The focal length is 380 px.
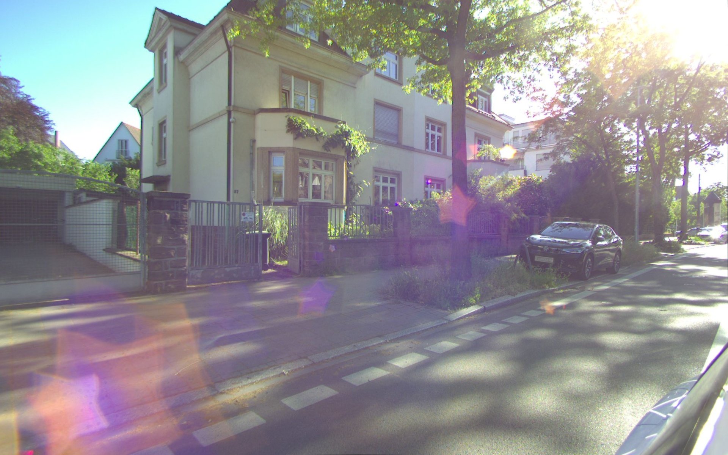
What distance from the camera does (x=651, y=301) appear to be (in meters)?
7.55

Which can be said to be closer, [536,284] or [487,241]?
[536,284]

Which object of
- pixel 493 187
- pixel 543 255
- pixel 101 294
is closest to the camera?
pixel 101 294

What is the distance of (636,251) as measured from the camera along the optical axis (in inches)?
608

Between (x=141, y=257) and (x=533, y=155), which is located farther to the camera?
(x=533, y=155)

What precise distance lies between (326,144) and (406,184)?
21.4 ft

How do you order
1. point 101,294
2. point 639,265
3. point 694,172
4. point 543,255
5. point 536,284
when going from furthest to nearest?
point 694,172 → point 639,265 → point 543,255 → point 536,284 → point 101,294

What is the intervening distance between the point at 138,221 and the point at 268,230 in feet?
11.2

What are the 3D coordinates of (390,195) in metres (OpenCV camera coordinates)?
(1.63, -1.35, 19.32)

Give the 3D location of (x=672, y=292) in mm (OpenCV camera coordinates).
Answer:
(7091, 1510, 8511)

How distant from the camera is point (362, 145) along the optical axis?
15929 mm

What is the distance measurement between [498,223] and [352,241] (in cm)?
860

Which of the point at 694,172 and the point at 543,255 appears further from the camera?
the point at 694,172

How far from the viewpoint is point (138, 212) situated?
8384 mm

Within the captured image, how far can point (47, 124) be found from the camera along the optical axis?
41004mm

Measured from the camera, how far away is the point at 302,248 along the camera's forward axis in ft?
31.0

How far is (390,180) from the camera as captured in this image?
765 inches

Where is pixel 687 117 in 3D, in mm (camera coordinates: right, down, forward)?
(25585, -7912, 29333)

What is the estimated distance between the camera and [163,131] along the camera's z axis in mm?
17335

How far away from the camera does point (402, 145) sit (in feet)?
63.0

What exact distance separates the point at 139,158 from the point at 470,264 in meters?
21.1

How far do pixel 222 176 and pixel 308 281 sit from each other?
23.8 feet

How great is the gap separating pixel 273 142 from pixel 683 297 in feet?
39.3
